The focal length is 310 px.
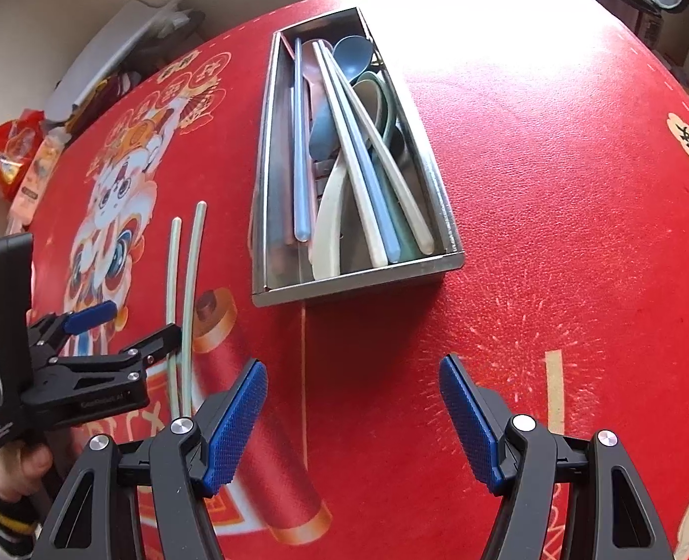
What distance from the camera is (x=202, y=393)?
0.182m

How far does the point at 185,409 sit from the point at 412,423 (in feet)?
0.491

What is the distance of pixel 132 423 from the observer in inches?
7.71

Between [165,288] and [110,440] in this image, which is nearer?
[110,440]

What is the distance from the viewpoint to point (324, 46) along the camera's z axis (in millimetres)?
212

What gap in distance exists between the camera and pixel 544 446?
0.191 feet

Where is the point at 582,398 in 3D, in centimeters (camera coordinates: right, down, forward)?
(12.3, 6.0, 11.6)

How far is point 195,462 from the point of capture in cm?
6.3

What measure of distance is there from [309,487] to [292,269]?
12.4 cm

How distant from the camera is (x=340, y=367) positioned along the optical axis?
0.161m

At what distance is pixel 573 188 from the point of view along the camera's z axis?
0.147 meters

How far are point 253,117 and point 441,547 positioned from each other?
35.3 cm

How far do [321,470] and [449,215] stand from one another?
145mm

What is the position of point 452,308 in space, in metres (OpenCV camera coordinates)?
(0.056, 0.014, 0.152)

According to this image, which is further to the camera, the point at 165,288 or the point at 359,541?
the point at 165,288

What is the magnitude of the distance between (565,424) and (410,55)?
30.1 centimetres

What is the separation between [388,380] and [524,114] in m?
0.203

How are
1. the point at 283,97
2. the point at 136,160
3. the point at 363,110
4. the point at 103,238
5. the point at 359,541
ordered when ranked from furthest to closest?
1. the point at 136,160
2. the point at 103,238
3. the point at 283,97
4. the point at 363,110
5. the point at 359,541

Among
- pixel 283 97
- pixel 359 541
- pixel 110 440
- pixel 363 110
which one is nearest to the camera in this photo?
pixel 110 440

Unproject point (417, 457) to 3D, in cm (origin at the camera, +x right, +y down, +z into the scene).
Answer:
(3.7, 9.0, 13.5)

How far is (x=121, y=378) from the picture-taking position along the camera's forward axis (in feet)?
0.421

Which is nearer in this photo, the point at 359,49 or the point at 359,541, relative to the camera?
the point at 359,541

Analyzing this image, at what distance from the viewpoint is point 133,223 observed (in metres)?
0.266
